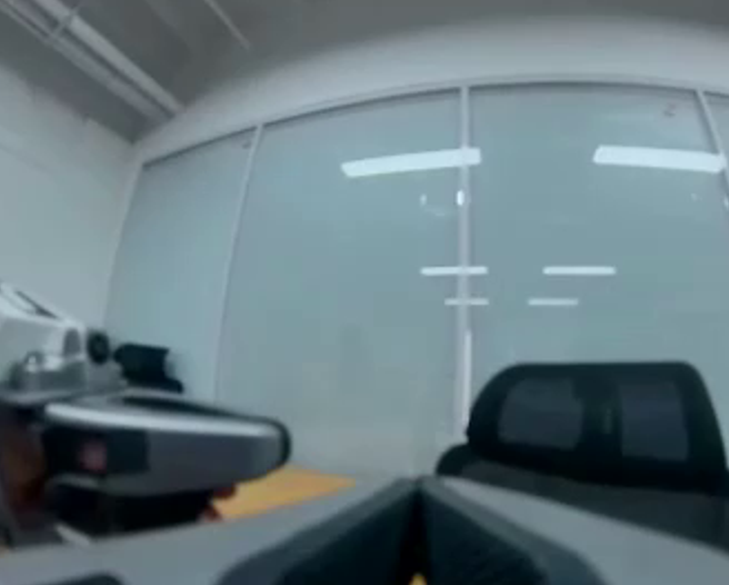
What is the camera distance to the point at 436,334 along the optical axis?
1109mm

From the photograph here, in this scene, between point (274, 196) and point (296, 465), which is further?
point (274, 196)

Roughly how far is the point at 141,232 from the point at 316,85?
52.40 inches

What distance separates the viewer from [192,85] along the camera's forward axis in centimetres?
218.8

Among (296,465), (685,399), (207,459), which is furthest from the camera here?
(296,465)

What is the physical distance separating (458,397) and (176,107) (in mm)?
2537

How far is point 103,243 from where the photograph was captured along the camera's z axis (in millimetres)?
1959

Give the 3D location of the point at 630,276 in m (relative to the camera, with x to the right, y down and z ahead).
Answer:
(0.887, -0.068, 0.924)

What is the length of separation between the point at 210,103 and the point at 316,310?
1.694m

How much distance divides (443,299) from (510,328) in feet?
0.815

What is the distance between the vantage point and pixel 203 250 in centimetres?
162.7

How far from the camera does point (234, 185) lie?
1665 millimetres

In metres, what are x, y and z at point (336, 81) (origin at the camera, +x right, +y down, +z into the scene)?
(-0.166, -1.092, 1.617)

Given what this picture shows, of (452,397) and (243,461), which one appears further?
(452,397)

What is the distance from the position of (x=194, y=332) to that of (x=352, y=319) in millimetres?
810

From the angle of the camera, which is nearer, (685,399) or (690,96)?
(685,399)

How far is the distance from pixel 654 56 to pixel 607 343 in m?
1.400

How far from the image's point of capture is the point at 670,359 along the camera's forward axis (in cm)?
81.1

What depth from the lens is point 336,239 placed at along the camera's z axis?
134.5 centimetres

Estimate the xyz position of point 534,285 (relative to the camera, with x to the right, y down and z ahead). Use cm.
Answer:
(57.1, -2.9, 104.2)

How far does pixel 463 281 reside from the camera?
1121mm

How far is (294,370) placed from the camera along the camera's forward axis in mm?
1266

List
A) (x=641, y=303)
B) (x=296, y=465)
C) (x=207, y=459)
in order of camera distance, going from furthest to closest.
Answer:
(x=296, y=465) > (x=641, y=303) > (x=207, y=459)
